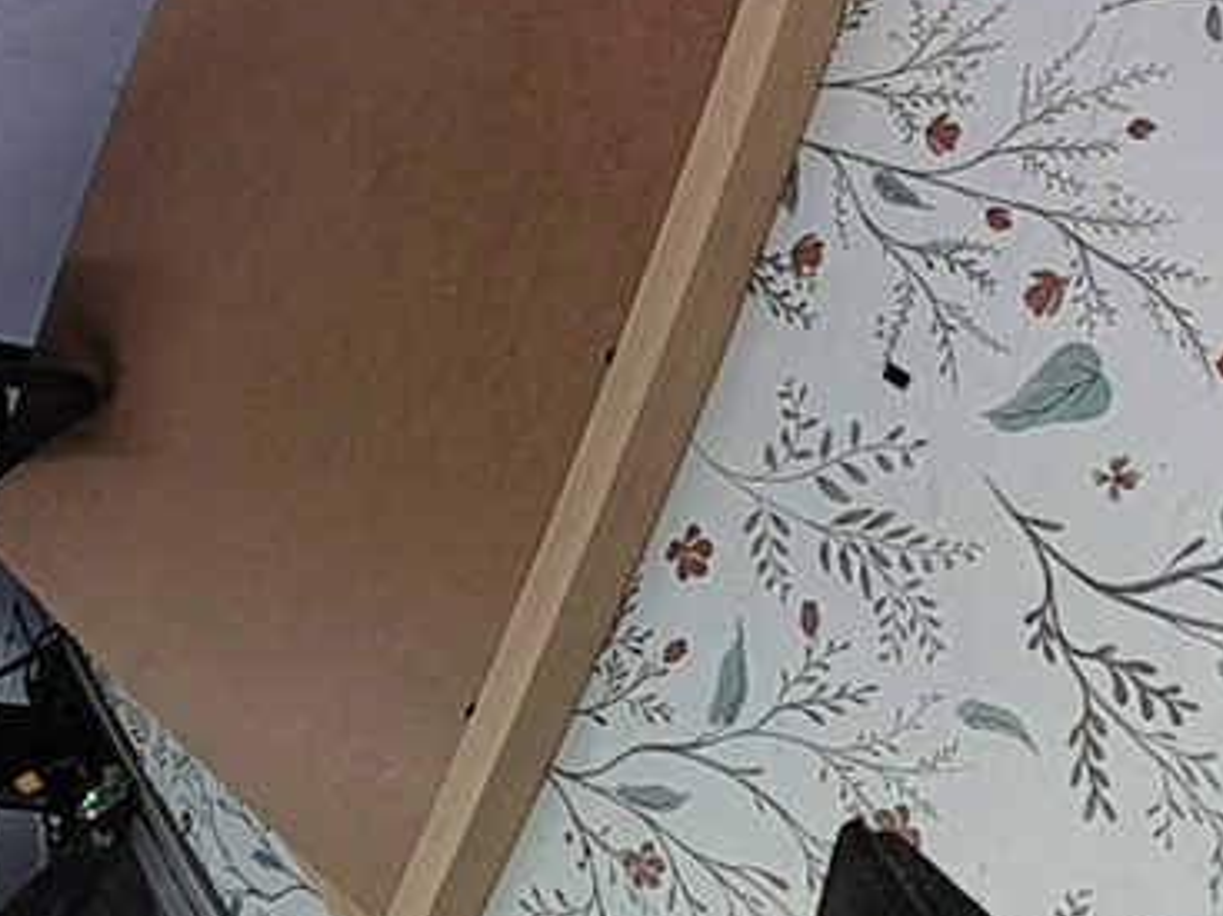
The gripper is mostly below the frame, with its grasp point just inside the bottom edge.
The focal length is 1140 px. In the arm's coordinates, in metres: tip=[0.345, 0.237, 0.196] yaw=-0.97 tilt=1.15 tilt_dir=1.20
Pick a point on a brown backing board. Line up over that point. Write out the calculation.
Brown backing board: pixel (461, 121)
Spot straight below the gripper: (1165, 767)
Error right in the image ≈ -0.176 m
Error up in the image ≈ 0.232 m
Image right, in the arm's axes = (cos(yaw), sin(yaw)) = (cos(-0.97), sin(-0.97)) = (0.565, -0.825)
Image up, in the arm's axes = (-sin(yaw), cos(yaw)) = (0.825, 0.565)
Move = error right × image right + error up × image up = -0.176 × (0.565, -0.825) + 0.232 × (0.825, 0.565) = (0.092, 0.276) m
Target = tip + move = (0.345, 0.237) + (0.092, 0.276) = (0.437, 0.513) m
Distance to move = √(0.092² + 0.276²) = 0.291 m
Lined up before the move (within 0.02 m)? 0.291 ≥ 0.02, so no
